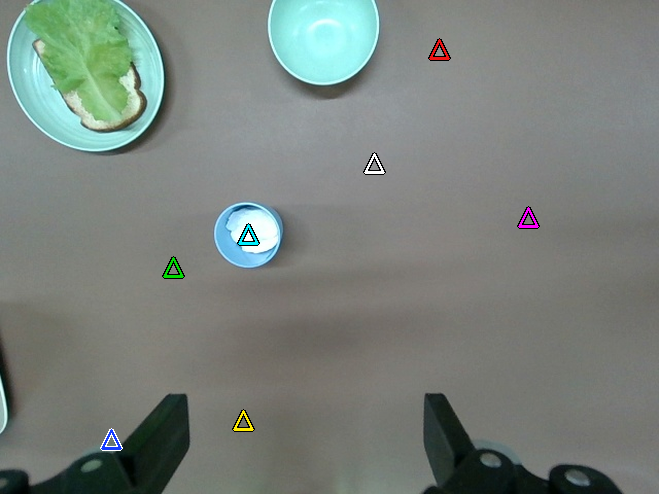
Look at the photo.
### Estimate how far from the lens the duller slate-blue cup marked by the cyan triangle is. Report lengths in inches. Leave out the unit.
21.8

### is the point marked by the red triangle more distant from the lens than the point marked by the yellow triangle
No.

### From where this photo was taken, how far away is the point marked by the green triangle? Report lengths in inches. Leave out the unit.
23.1

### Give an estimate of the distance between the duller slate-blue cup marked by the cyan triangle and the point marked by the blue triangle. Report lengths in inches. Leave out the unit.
16.3

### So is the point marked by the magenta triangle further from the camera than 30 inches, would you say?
No.

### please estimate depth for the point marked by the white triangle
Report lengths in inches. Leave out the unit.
22.0

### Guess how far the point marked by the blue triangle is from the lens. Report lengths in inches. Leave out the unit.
25.1

